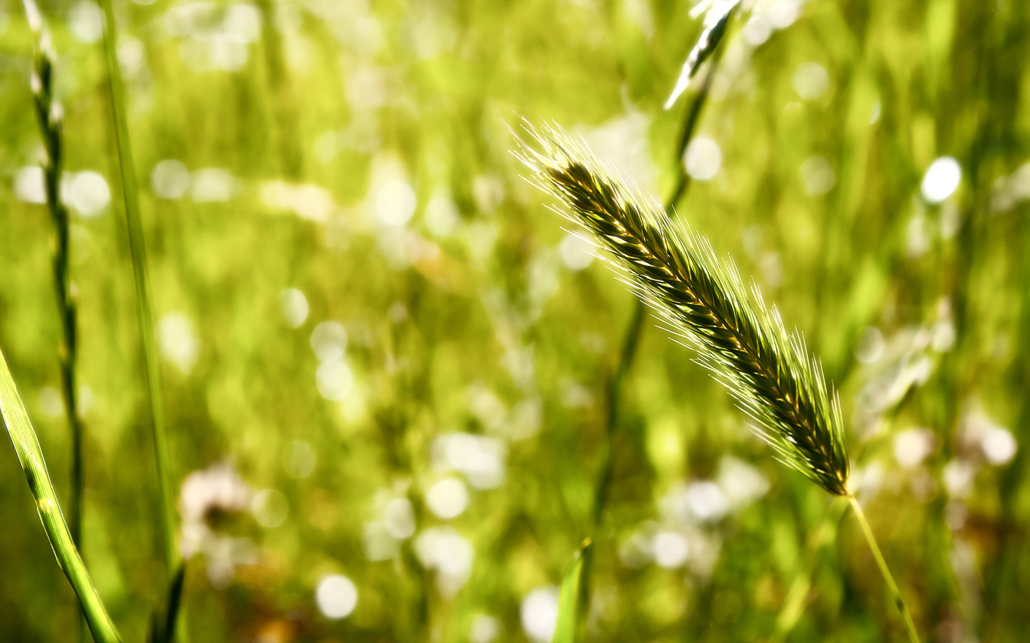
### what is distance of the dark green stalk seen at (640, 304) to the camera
0.12 meters or so.

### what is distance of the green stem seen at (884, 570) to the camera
0.10 meters or so.

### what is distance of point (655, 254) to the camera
0.10 meters or so.

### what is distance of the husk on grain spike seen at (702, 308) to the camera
0.11 meters or so.

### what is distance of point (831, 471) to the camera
0.10 meters or so.

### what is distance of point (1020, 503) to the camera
0.18 meters or so.

